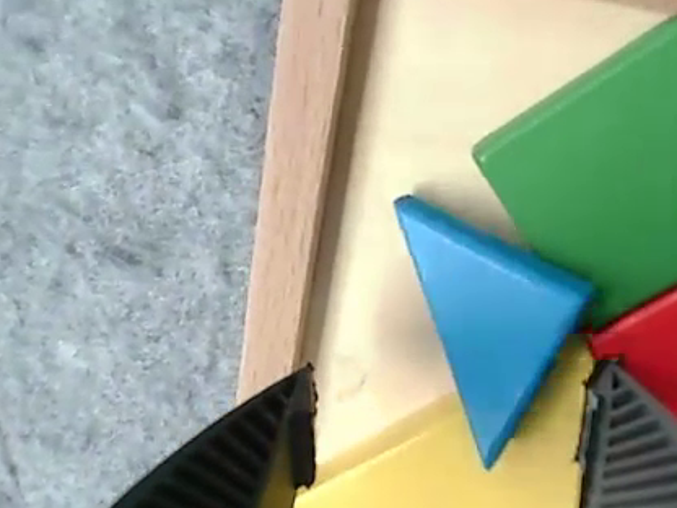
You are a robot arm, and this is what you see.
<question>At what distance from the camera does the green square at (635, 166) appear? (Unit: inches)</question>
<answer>The z-distance from the camera to the green square at (635, 166) is 4.4in.</answer>
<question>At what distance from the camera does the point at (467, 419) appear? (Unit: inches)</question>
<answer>The z-distance from the camera to the point at (467, 419) is 4.9in.</answer>
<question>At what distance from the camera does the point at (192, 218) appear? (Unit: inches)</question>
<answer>The z-distance from the camera to the point at (192, 218) is 5.4in.</answer>
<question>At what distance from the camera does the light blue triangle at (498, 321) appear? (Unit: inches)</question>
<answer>The z-distance from the camera to the light blue triangle at (498, 321) is 4.5in.</answer>
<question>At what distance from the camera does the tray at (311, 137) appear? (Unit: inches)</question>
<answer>The z-distance from the camera to the tray at (311, 137) is 4.6in.</answer>
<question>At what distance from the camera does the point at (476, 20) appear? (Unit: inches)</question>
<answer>The z-distance from the camera to the point at (476, 20) is 4.5in.</answer>
